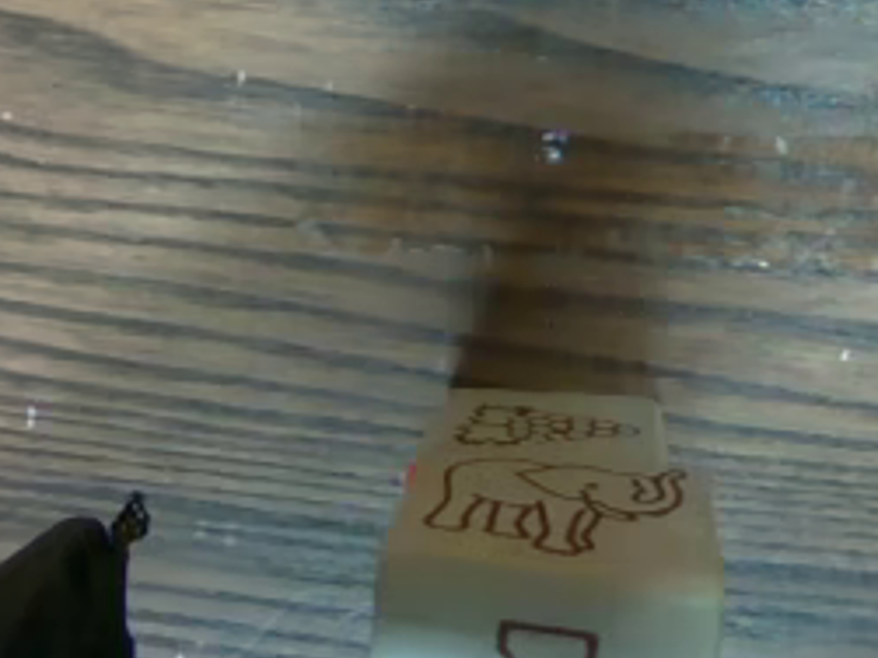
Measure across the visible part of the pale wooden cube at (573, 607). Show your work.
Physical size ≈ 2.9 cm
Edge pixels: (378, 595), (720, 616)
Size in pixels = sqrt((720 - 378)^2 + (616 - 595)^2) = 343 px
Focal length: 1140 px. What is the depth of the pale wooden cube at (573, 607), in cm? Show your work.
Distance from the camera = focal length * physical size / size in pixels = 1140 * 2.9 / 343 = 9.6 cm
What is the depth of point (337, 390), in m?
0.160
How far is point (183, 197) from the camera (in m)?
0.160
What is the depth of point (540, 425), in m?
0.142
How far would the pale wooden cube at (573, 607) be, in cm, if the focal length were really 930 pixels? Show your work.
Distance from the camera = focal length * physical size / size in pixels = 930 * 2.9 / 343 = 7.9 cm
